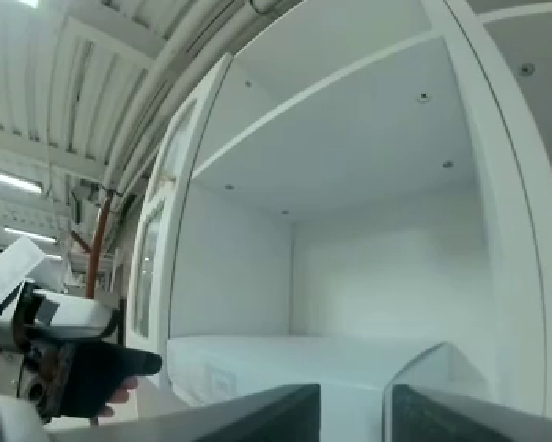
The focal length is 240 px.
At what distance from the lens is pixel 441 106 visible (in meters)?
0.194

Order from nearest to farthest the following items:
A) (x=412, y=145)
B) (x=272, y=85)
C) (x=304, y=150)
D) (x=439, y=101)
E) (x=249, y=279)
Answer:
(x=439, y=101), (x=412, y=145), (x=304, y=150), (x=249, y=279), (x=272, y=85)

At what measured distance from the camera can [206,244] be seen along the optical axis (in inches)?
15.54

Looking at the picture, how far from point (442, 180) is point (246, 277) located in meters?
0.364

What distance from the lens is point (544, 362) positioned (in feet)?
0.145

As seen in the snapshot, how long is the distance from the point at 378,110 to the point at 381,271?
241 millimetres

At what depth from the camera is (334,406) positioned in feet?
0.367

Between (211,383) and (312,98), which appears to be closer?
(211,383)

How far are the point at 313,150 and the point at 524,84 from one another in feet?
0.796

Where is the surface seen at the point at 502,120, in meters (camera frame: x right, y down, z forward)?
(0.116, -0.063, 0.090)

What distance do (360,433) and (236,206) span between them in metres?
0.397

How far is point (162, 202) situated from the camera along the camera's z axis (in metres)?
0.454

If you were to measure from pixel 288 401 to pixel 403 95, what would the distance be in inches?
10.10

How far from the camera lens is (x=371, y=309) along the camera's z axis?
1.109 ft

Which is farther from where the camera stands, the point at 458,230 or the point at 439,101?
the point at 458,230

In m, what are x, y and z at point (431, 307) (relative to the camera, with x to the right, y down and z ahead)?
(0.214, 0.118, 0.268)

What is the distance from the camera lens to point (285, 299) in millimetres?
470

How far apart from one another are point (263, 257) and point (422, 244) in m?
0.288

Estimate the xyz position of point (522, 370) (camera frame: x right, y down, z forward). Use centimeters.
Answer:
(10.0, 6.1, 5.1)

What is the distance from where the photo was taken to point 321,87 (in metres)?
0.218

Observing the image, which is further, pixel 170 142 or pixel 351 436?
pixel 170 142

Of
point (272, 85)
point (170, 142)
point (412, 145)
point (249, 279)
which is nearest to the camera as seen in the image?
point (412, 145)

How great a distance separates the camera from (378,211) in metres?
0.386
